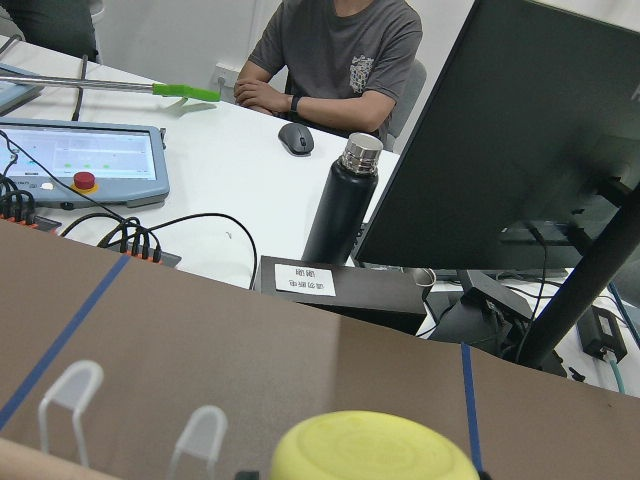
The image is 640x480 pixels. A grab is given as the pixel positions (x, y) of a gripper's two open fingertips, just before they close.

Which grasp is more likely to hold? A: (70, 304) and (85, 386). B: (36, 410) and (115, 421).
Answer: B

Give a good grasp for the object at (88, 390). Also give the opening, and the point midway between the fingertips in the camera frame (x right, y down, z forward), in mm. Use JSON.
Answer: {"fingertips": [[23, 428], [122, 402]], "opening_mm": 47, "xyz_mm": [-130, 94, 244]}

